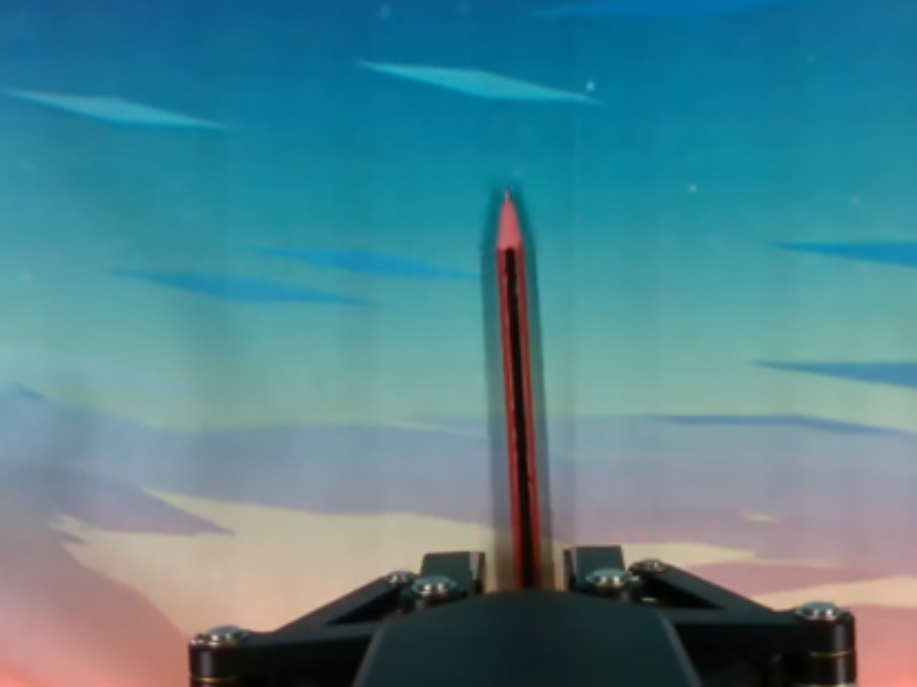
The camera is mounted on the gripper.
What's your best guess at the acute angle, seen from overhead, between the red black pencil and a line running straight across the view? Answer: 86 degrees
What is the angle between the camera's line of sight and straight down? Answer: 4 degrees
